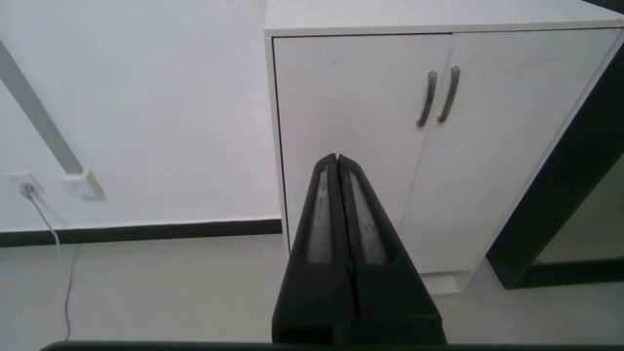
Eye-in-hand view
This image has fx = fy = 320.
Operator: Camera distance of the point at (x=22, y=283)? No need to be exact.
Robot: Approximately 87cm
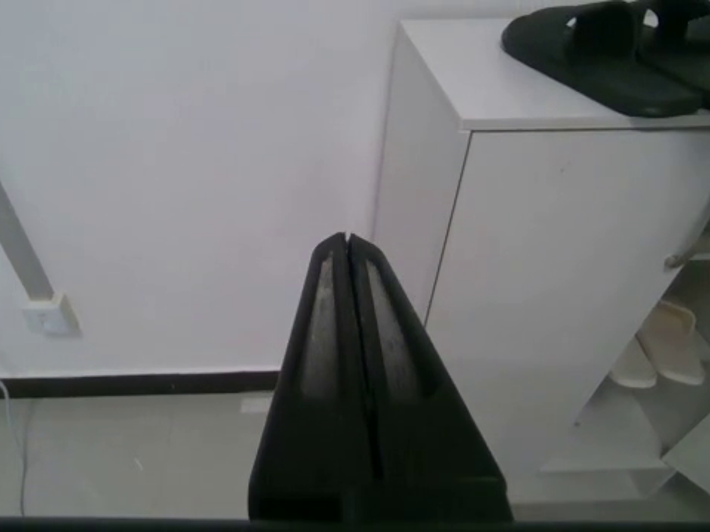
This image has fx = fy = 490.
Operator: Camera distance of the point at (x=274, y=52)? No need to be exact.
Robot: Approximately 52cm
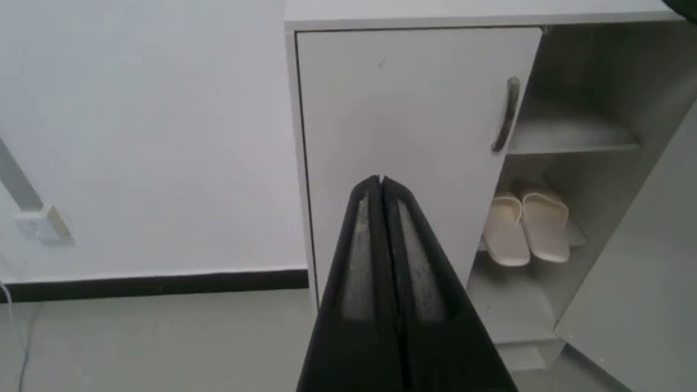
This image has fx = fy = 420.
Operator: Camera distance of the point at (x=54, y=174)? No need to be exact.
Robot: Approximately 72cm
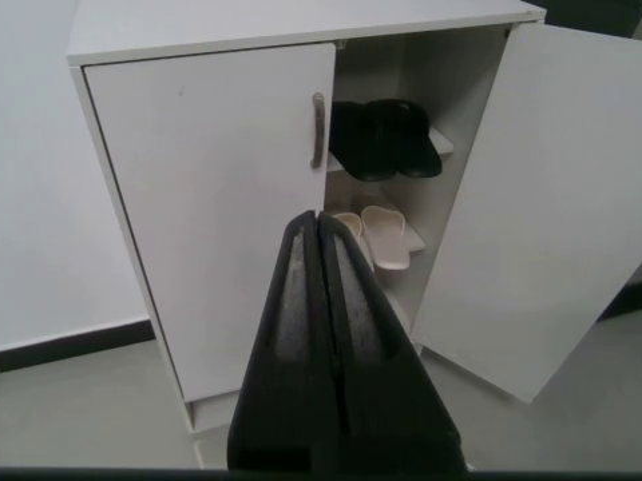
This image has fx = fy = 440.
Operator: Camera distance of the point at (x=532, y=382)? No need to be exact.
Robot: Approximately 68cm
